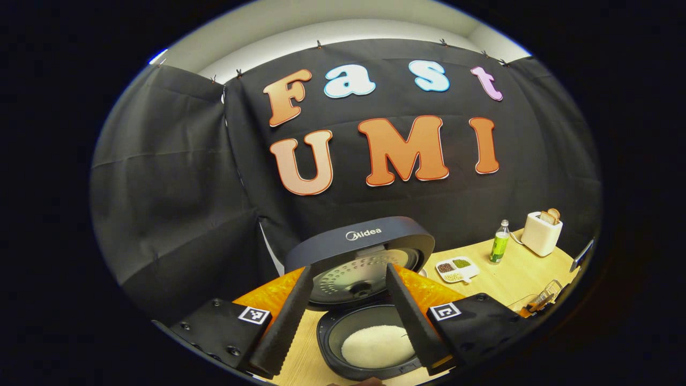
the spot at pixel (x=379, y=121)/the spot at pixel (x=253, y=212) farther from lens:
The spot at pixel (x=253, y=212).
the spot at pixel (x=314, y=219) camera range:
853 millimeters.
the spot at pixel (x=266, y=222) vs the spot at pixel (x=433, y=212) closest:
The spot at pixel (x=433, y=212).
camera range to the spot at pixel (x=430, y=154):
658 millimeters.
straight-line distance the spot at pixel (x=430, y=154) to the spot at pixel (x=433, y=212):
295 millimeters.
